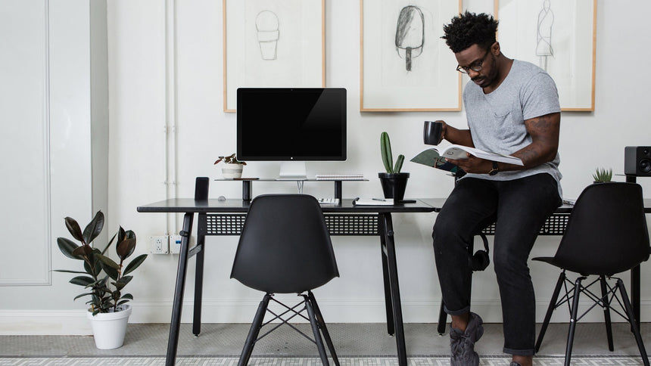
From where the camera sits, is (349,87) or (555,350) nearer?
(555,350)

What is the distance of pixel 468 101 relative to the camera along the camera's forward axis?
6.62ft

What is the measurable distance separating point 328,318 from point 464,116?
1372 millimetres

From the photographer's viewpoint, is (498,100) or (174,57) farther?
(174,57)

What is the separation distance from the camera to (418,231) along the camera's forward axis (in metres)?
2.57

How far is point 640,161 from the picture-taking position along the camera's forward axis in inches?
85.4

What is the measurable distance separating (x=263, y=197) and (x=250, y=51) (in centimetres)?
120

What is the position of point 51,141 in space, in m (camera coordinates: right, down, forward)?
(-1.43, -0.21, 2.36)

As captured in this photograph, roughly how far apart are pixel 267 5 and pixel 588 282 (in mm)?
2398

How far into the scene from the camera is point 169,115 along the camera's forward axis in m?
2.53

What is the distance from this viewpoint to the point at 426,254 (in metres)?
2.57

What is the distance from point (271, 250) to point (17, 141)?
1642 mm

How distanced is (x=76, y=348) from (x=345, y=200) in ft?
4.89

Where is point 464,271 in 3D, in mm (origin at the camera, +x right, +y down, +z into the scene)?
(547, 350, 1782)

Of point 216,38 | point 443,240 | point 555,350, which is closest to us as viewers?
point 443,240

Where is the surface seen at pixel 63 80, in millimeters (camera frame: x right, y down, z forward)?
(-1354, -531, 2344)

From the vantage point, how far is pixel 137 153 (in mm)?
2535

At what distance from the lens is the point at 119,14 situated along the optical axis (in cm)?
251

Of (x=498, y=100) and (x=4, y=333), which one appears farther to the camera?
(x=4, y=333)

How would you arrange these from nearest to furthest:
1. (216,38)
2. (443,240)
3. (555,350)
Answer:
1. (443,240)
2. (555,350)
3. (216,38)

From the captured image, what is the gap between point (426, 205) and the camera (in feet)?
6.63

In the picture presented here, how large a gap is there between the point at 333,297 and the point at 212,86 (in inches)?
53.8

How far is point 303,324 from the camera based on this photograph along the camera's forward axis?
2504 mm
